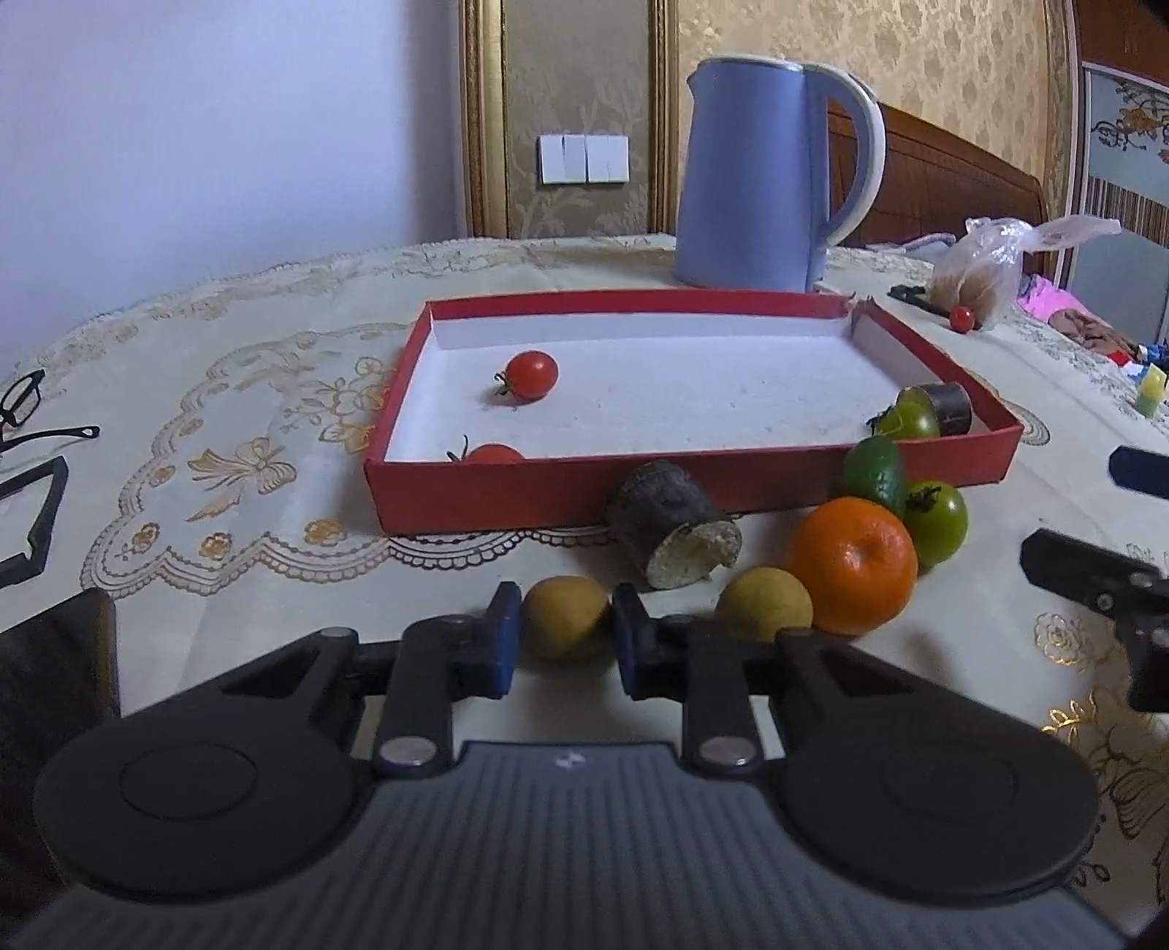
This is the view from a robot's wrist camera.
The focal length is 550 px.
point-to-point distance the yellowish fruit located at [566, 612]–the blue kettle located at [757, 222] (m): 0.406
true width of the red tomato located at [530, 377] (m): 0.028
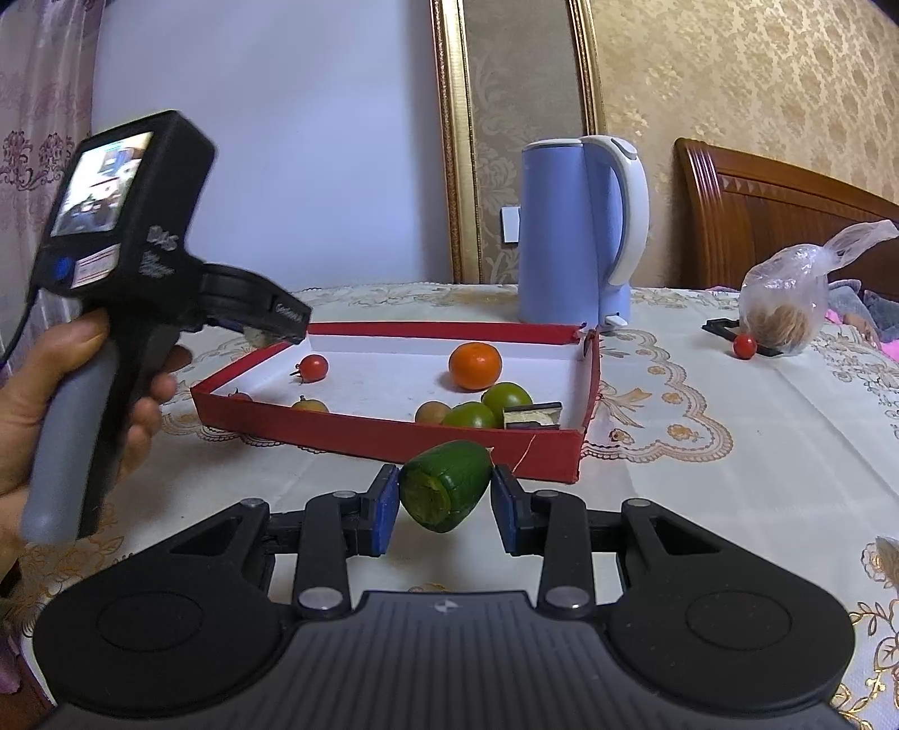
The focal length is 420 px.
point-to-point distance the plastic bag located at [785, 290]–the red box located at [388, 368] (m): 0.419
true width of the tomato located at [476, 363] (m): 0.043
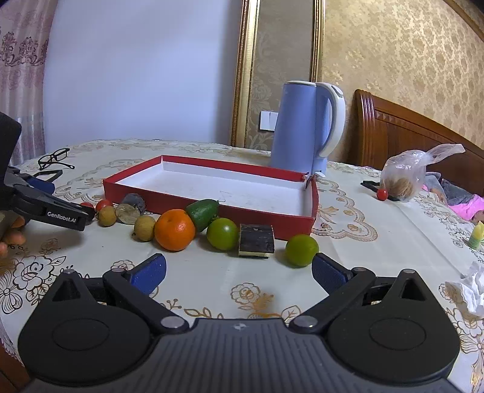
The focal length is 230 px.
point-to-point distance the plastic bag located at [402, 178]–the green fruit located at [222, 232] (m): 0.420
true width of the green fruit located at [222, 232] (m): 0.032
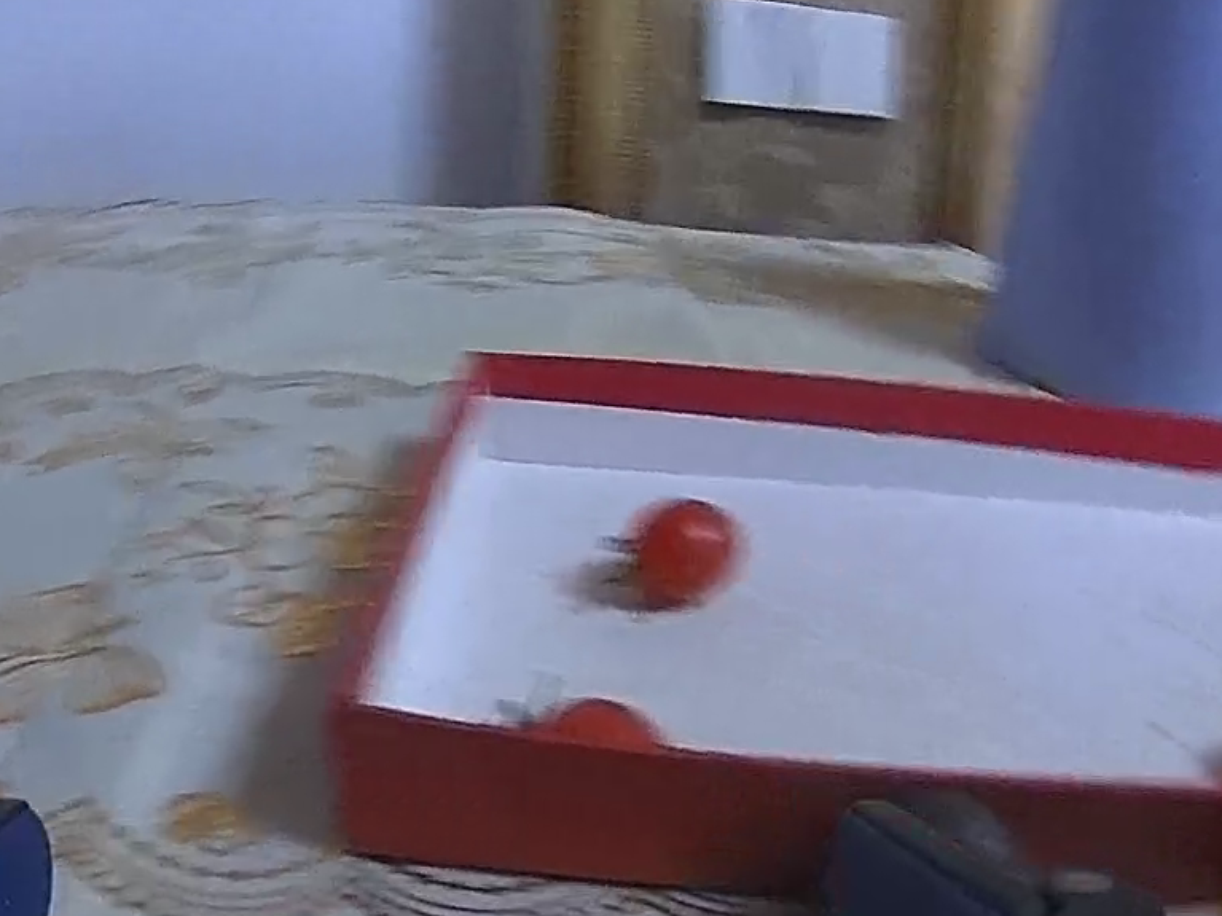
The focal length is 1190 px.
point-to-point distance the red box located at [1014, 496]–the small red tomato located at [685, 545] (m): 0.137
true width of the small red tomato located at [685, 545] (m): 0.028
